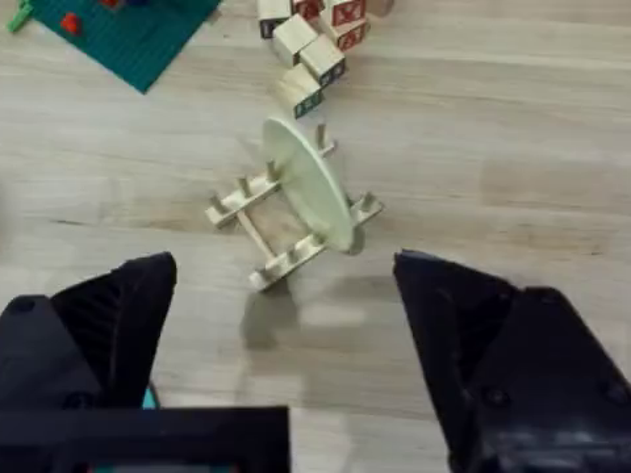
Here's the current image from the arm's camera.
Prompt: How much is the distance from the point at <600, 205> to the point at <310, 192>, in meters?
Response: 0.256

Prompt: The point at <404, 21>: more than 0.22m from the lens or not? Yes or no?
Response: yes

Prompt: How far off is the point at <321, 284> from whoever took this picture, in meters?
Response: 0.412

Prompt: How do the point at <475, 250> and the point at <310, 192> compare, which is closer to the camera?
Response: point at <310, 192>

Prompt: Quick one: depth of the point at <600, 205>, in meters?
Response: 0.430

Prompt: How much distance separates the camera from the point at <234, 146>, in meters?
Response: 0.432

